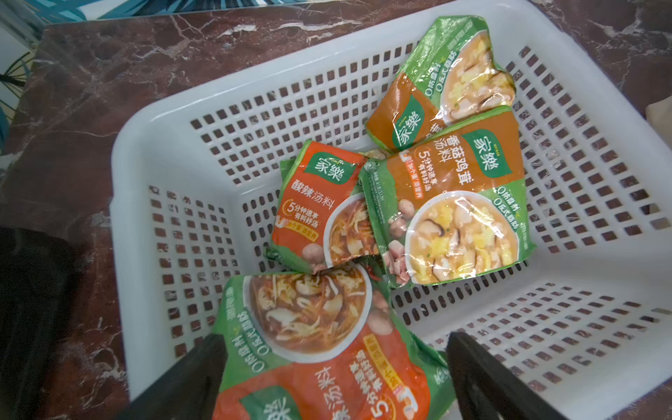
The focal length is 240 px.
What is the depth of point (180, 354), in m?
0.138
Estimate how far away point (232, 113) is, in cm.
19.2
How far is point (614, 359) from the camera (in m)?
0.129
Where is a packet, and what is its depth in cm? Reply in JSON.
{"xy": [446, 202], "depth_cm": 20.9}
